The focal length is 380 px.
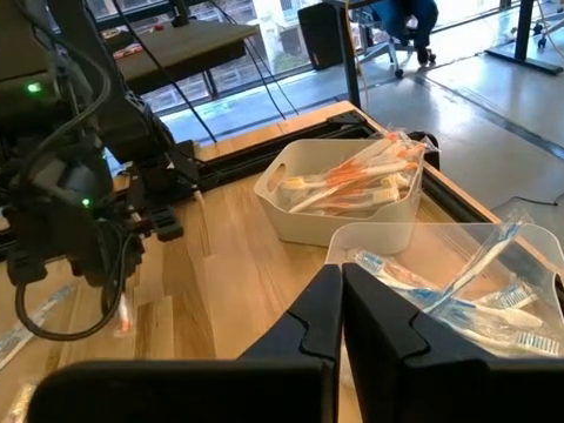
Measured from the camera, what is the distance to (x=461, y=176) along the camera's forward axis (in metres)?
1.904

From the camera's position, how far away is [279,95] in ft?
10.976

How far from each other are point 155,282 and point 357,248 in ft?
0.919

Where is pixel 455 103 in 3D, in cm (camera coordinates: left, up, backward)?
(-120.3, 74.6, -255.7)

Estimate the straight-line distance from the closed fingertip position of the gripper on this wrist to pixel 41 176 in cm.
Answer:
30.3

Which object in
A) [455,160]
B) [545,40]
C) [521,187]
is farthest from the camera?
[545,40]

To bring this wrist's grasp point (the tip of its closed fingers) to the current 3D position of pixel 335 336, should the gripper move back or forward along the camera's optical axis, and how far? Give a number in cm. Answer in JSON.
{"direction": "back", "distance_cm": 4.4}

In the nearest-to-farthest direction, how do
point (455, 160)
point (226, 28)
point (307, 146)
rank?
1. point (307, 146)
2. point (226, 28)
3. point (455, 160)

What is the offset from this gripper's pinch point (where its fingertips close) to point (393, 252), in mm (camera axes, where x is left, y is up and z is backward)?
(-101, -25, -293)

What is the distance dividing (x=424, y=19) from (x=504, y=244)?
305.1 centimetres

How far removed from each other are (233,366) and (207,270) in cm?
48.5

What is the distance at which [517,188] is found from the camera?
67.70 inches

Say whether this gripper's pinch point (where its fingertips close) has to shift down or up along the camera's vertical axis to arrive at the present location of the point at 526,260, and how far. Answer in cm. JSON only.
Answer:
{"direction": "down", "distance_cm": 2.7}

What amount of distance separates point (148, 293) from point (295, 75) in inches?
134.40

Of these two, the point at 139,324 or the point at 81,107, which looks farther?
the point at 139,324

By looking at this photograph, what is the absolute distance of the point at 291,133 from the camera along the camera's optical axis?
2.410 feet

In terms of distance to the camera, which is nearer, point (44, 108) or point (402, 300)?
point (402, 300)

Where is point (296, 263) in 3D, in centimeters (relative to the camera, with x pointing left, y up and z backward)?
(-1.9, -6.5, -47.6)

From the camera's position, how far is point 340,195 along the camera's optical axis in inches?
18.85

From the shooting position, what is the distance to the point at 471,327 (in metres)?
0.305

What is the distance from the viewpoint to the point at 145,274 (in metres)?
0.532

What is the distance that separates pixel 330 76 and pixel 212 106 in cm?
111.1

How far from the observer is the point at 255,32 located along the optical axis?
3.388ft

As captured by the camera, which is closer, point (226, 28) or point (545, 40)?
point (226, 28)

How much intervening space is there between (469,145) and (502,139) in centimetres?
18.5

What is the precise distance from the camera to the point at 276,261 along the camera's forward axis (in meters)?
0.489

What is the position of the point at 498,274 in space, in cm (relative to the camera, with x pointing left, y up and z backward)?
(-22.9, -6.7, -38.6)
